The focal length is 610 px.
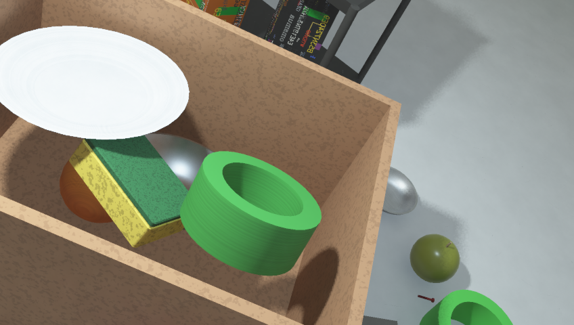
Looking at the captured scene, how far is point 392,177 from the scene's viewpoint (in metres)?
0.882

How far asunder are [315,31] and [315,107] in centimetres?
19.7

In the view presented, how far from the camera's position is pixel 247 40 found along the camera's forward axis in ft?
2.045

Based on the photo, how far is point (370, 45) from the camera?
1095 millimetres

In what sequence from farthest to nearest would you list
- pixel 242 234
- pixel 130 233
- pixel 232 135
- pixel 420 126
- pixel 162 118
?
pixel 420 126 → pixel 232 135 → pixel 162 118 → pixel 130 233 → pixel 242 234

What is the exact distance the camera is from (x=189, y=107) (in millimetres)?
706

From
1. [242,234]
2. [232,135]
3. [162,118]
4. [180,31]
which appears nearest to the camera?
[242,234]

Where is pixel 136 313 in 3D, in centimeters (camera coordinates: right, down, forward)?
(-11.4, 11.5, 46.5)

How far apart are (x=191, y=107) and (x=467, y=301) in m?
0.400

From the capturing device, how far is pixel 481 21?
1.298m

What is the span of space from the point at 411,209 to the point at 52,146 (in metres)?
0.469

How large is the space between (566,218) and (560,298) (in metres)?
0.168

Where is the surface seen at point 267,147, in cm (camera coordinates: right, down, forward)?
(-2.3, -1.8, 72.0)

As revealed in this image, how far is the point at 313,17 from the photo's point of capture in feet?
2.640

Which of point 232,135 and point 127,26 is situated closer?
point 127,26

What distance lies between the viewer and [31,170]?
0.692 meters

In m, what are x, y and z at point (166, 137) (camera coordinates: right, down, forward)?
(-0.134, -0.028, 0.680)

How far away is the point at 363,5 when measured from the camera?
0.711 meters

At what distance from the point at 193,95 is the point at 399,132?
39.7 cm

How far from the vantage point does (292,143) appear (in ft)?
2.317

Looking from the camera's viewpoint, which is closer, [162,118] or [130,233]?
[130,233]

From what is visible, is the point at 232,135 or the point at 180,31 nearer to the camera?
the point at 180,31
